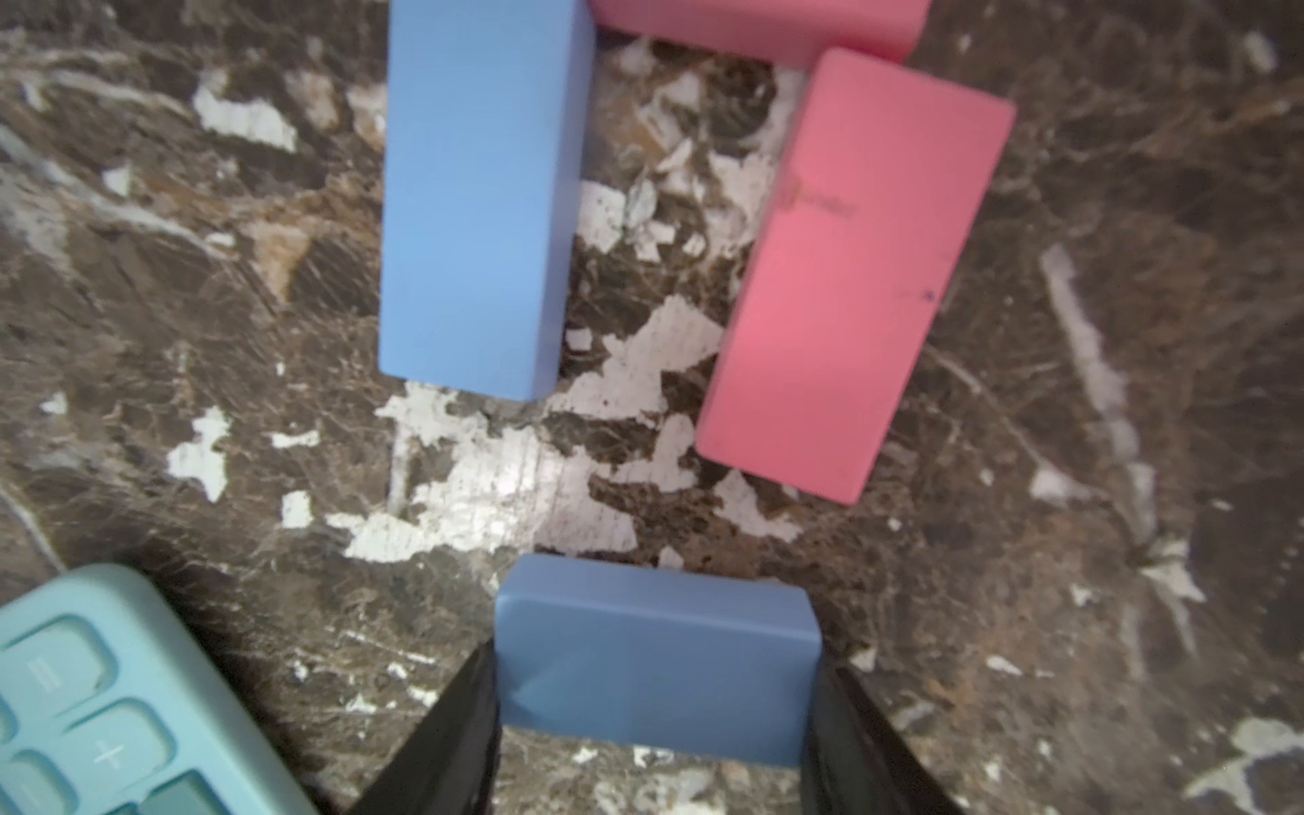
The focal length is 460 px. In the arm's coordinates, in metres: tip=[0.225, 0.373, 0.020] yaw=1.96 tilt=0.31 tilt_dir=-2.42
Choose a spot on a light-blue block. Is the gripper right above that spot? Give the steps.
Light-blue block: at (654, 657)
Going straight down, the gripper lands at: (650, 669)
Offset right in the image ≈ 0.002 m
Offset up in the image ≈ 0.009 m
Image right, in the arm's axes = (cos(yaw), sin(yaw)) = (cos(1.96), sin(1.96)) = (-0.379, 0.925)
Image up, in the arm's axes = (-sin(yaw), cos(yaw)) = (-0.925, -0.379)
Move = offset right × image right + offset up × image up = 0.002 × (-0.379, 0.925) + 0.009 × (-0.925, -0.379) = (-0.009, -0.002) m
New position = tip + move = (0.225, 0.373) + (-0.009, -0.002) = (0.216, 0.371) m
Distance to move = √((-0.009)² + (-0.002)²) = 0.009 m
Lined up (within 0.02 m)? 0.009 < 0.02, so yes
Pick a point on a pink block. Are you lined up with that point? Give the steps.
Pink block: at (898, 140)
Going straight down, the gripper lands at: (650, 669)
Offset right in the image ≈ 0.037 m
Offset up in the image ≈ 0.091 m
Image right, in the arm's axes = (cos(yaw), sin(yaw)) = (cos(1.96), sin(1.96)) = (-0.379, 0.925)
Image up, in the arm's axes = (-sin(yaw), cos(yaw)) = (-0.925, -0.379)
Move = offset right × image right + offset up × image up = 0.037 × (-0.379, 0.925) + 0.091 × (-0.925, -0.379) = (-0.098, 0.000) m
New position = tip + move = (0.225, 0.373) + (-0.098, 0.000) = (0.127, 0.373) m
Distance to move = √((-0.098)² + 0.000²) = 0.098 m
Lined up (within 0.02 m)? 0.098 ≥ 0.02, so no
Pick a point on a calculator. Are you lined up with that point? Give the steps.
Calculator: at (129, 734)
Going straight down, the gripper lands at: (650, 669)
Offset right in the image ≈ -0.120 m
Offset up in the image ≈ -0.022 m
Image right, in the arm's axes = (cos(yaw), sin(yaw)) = (cos(1.96), sin(1.96)) = (-0.379, 0.925)
Image up, in the arm's axes = (-sin(yaw), cos(yaw)) = (-0.925, -0.379)
Move = offset right × image right + offset up × image up = -0.120 × (-0.379, 0.925) + (-0.022) × (-0.925, -0.379) = (0.066, -0.103) m
New position = tip + move = (0.225, 0.373) + (0.066, -0.103) = (0.291, 0.270) m
Distance to move = √(0.066² + (-0.103)²) = 0.122 m
Lined up (within 0.02 m)? 0.122 ≥ 0.02, so no
